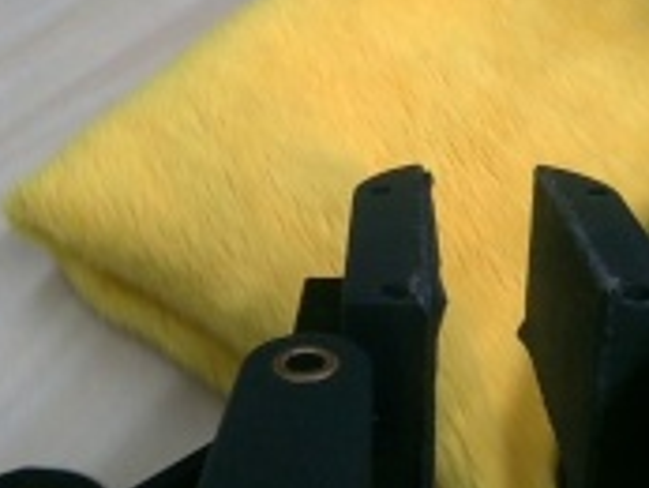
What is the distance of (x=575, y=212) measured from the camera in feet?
0.296

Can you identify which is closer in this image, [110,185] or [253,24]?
[110,185]

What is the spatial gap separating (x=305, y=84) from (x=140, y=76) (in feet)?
0.154

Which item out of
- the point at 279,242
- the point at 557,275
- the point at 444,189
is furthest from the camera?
the point at 444,189

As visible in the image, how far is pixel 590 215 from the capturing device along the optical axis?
0.089 m

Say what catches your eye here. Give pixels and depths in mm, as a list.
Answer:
- cloth (422, 106): 202 mm

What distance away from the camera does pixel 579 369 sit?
0.080 meters

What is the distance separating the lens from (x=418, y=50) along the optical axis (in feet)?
0.693

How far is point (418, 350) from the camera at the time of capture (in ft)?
0.269

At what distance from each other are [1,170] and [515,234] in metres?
0.119

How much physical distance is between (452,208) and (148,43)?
0.310ft

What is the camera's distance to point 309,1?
0.683 ft

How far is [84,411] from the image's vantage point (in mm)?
168

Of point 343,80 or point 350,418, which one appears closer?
point 350,418

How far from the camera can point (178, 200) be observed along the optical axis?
0.563 feet

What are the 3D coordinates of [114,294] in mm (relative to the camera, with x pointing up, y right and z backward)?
(-10, -43, -175)

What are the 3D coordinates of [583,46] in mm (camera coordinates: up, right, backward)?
(57, 75, -225)

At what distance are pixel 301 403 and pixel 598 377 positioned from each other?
0.028m
